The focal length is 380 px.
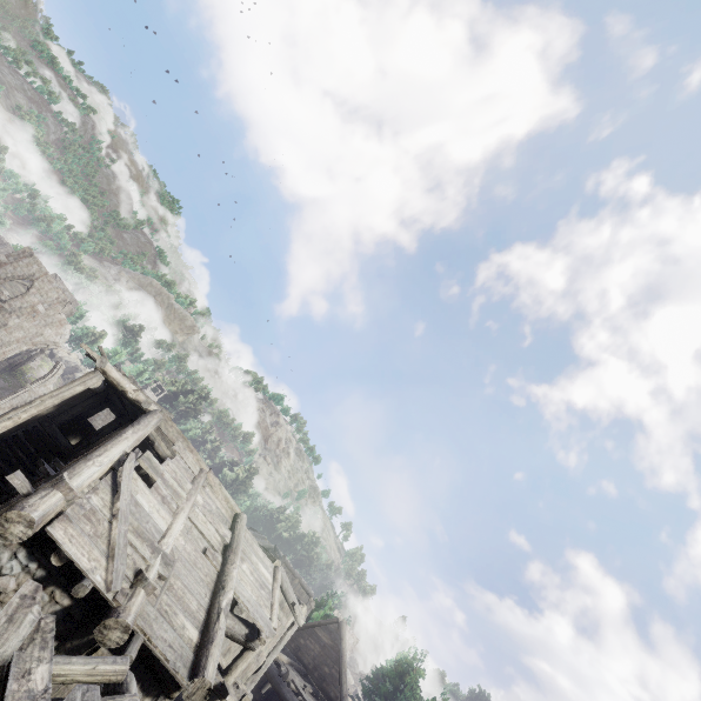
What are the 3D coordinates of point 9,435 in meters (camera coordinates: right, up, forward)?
(-12.10, -3.03, 13.31)

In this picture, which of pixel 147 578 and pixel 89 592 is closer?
pixel 89 592

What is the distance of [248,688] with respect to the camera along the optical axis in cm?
1277

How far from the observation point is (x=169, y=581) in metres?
8.58

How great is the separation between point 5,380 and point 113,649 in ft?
162

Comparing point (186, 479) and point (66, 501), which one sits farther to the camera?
point (186, 479)

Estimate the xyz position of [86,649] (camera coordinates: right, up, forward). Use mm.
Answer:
(-4907, -5544, 6953)

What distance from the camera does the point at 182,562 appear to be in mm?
9344

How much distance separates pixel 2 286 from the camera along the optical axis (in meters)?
43.3

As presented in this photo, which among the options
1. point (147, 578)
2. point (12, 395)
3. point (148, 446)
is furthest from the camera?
point (12, 395)

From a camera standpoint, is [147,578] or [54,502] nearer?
[54,502]

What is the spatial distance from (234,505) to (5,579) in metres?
7.17

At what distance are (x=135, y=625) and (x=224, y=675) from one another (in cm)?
529

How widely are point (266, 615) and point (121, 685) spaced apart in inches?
305

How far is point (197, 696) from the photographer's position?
743cm

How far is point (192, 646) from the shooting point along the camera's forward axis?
26.4ft

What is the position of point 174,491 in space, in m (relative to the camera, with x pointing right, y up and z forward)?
(-5.08, -4.05, 10.80)

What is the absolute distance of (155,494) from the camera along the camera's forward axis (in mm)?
10018

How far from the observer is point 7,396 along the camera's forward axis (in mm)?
33831

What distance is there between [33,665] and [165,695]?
5.54 metres

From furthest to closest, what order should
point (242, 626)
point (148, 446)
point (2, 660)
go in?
point (148, 446), point (242, 626), point (2, 660)

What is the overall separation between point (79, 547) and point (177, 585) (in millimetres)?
2693

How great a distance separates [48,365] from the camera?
70.2m
